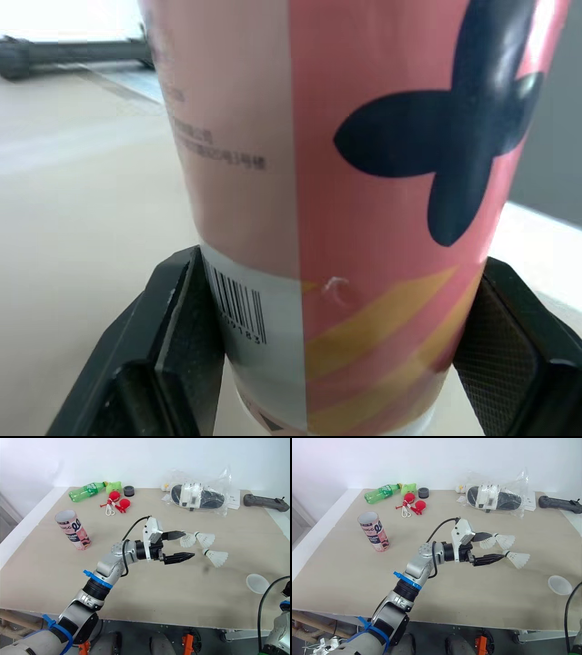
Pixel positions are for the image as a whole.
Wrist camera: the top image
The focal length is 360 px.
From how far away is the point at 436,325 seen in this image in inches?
2.42

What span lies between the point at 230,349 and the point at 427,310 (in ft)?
0.133

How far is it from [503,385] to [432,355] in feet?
0.043

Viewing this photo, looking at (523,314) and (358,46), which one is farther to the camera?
(523,314)

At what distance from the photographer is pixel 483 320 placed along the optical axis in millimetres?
69

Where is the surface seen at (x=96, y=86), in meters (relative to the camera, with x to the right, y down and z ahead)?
(-0.208, -0.140, 0.369)

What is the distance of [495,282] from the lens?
0.227 ft

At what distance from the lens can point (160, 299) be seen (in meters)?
0.064

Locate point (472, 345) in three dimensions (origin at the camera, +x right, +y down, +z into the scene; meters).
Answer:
(0.037, 0.026, 0.072)

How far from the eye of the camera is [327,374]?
0.199 ft

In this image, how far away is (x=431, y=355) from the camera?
2.57 inches

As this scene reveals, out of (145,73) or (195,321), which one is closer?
(195,321)

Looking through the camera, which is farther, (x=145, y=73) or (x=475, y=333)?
(x=145, y=73)

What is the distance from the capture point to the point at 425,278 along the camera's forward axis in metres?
0.054

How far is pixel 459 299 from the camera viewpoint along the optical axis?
6.2 cm

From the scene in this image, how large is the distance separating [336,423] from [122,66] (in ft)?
1.604

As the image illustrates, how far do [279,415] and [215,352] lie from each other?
18mm

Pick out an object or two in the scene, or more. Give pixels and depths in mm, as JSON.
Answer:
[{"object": "pink tube", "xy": [363, 136], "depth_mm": 46}]
